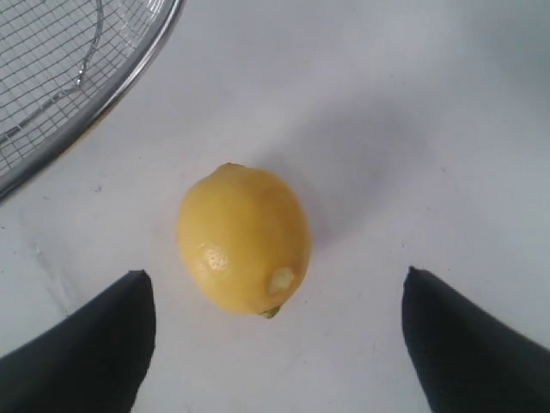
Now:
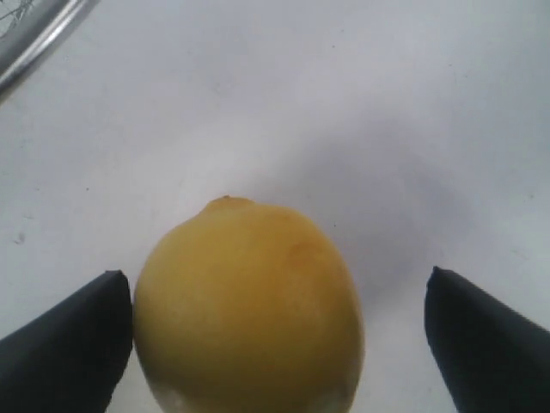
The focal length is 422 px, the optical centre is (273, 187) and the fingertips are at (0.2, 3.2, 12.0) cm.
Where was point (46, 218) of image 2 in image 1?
[114, 176]
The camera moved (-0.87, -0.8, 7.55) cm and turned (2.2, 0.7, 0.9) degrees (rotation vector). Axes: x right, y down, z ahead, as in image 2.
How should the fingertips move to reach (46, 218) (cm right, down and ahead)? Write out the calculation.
Same point in image 1: (114, 176)
Lens distortion: small
Corrected for the turn = (114, 176) rotated by (-2.2, -0.7, -0.9) degrees = (108, 195)
Parallax in x = 108 - 46 = 62 px
Pixels from centre = 108 - 273 = -165 px
Depth = (focal length · move right - pixels from centre · move ahead) / parallax = (422 · (-0.87) - (-165) · 7.55) / 62 = (-367.14 - (-1245.75)) / 62 = 878.61 / 62 = 14.2 cm
Right of the camera = (x - centre x) · depth / focal length = (46 - 273) · 14.2 / 422 = -7.6 cm
Down from the camera = (y - centre y) · depth / focal length = (218 - 187) · 14.2 / 422 = 1.0 cm
Offset = (right, down, depth) - fingertips = (-7.6, 1.0, 14.2) - (0.2, 3.2, 12.0) = (-7.8, -2.2, 2.2) cm
Between the fingers? no
